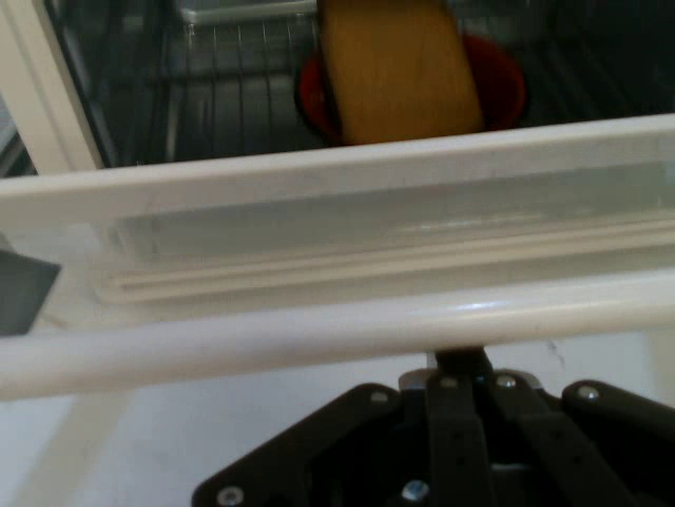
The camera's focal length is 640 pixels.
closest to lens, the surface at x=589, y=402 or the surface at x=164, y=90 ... surface at x=589, y=402
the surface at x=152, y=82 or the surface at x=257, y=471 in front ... surface at x=257, y=471
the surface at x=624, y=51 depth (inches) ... 20.3
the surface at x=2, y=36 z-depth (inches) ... 11.4
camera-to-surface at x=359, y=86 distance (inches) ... 17.6
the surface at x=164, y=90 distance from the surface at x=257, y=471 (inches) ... 20.0
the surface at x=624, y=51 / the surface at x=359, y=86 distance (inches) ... 9.1
